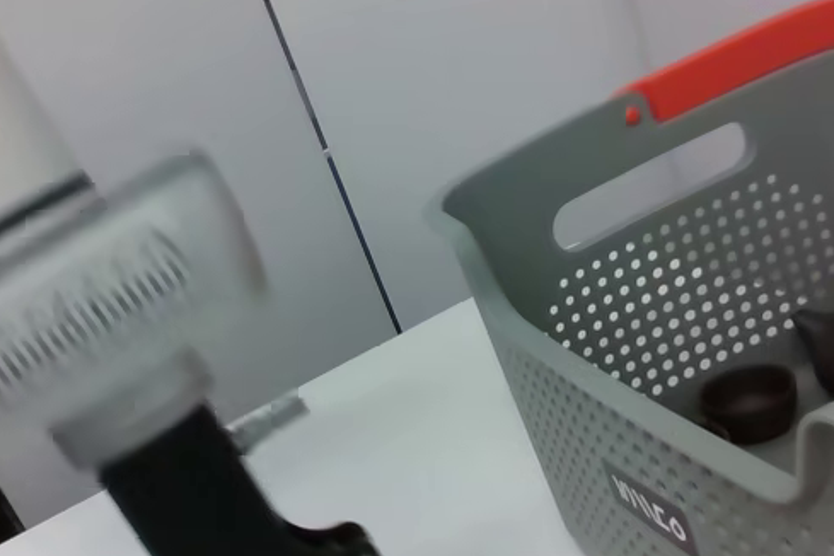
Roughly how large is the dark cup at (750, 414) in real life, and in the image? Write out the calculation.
Physical size ≈ 4.5 cm
Opposite edges: (743, 365), (755, 445)
Size in the image = √((755 - 743)² + (445 - 365)²) = 81 px
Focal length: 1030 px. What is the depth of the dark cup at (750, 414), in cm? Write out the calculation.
Distance from the camera = focal length · physical size / size in the image = 1030 · 4.5 / 81 = 57.2 cm
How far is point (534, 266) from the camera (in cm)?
52.1
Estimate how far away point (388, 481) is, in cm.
65.7
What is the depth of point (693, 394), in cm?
56.9
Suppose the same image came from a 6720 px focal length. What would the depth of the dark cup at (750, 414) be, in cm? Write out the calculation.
Distance from the camera = focal length · physical size / size in the image = 6720 · 4.5 / 81 = 373.3 cm
